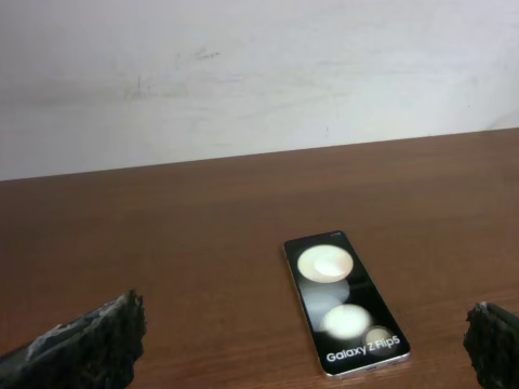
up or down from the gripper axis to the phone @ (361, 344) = down
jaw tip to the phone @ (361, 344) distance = 20.1 cm
